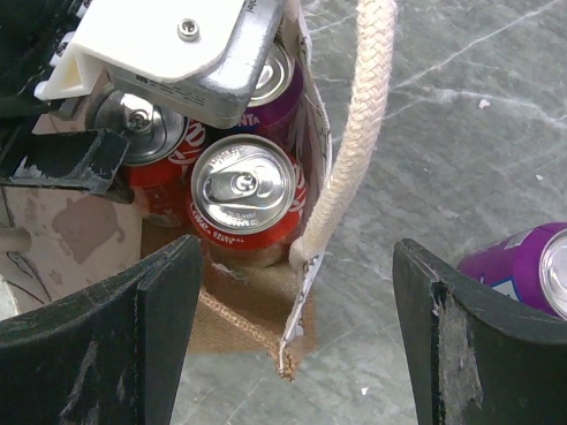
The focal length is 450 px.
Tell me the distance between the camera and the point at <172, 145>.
24.0 cm.
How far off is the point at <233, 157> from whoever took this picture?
24.0 cm.
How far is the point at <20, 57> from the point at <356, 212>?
25.0 cm.
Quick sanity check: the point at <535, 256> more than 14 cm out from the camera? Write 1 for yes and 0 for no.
1
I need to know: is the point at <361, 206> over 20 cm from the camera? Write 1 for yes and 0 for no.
1
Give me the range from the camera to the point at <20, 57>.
15.4 cm.
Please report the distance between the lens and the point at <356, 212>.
35.1 cm.
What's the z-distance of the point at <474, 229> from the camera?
34.8 cm.
